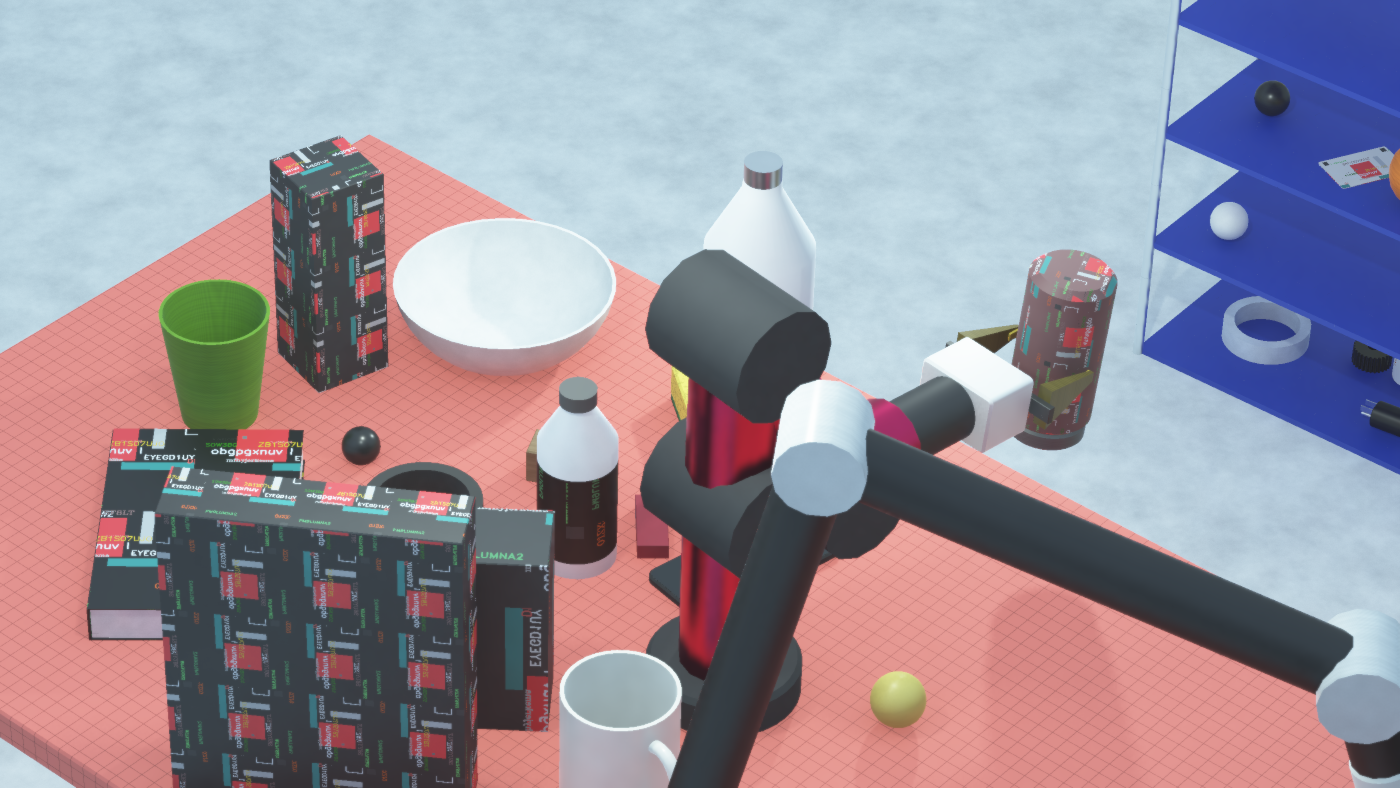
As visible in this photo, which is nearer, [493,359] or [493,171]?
[493,359]

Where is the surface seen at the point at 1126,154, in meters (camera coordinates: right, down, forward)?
(0.521, -0.293, 5.170)

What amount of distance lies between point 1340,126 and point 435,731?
193.9 cm

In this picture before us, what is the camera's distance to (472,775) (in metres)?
3.115

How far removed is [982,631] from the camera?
3300 mm

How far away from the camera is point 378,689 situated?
303.3cm

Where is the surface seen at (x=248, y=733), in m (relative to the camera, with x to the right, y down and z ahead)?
(-0.328, 0.247, 3.075)

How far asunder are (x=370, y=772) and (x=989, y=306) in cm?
195.4

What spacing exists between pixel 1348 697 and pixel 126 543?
1051 millimetres

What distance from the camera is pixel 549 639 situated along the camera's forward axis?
315.7 centimetres

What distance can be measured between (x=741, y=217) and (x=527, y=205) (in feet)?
5.911

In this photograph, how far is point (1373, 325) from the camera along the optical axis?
4637 millimetres

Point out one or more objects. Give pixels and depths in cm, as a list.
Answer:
- ball (898,699): 318.0 cm

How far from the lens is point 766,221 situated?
10.705 feet

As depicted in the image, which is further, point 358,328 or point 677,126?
point 677,126

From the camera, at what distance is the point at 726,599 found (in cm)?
313.9

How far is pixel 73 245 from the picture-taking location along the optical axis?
16.280 ft
